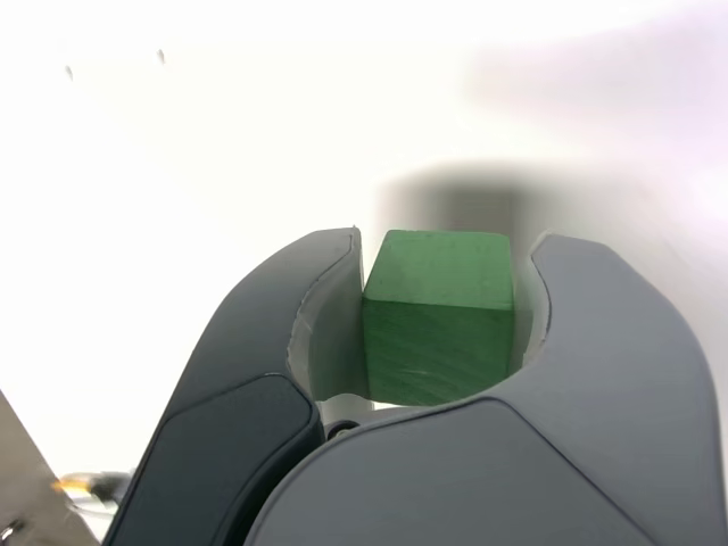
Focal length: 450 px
Input: depth of the green cube located at [440, 320]
Output: 4.3 in.
Input: depth of the point at [367, 149]
Output: 8.5 in.
Input: depth of the point at [179, 463]
Output: 2.5 in.
Input: depth of the point at [262, 117]
Output: 8.7 in.
Input: depth of the point at [197, 187]
Output: 9.7 in.
